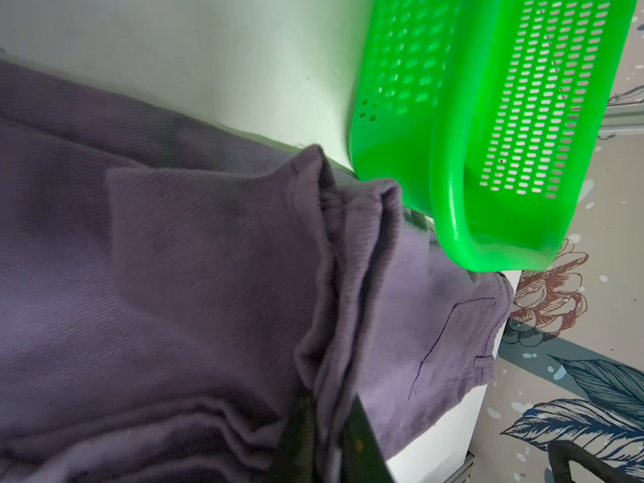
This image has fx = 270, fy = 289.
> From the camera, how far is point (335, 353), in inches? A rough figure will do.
3 inches
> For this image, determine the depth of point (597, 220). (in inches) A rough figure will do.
21 inches
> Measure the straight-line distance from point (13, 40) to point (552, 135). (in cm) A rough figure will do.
38 centimeters
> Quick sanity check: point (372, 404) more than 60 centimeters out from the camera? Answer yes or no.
no
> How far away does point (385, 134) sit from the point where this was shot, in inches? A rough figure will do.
6 inches
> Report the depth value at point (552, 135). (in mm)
266 millimeters
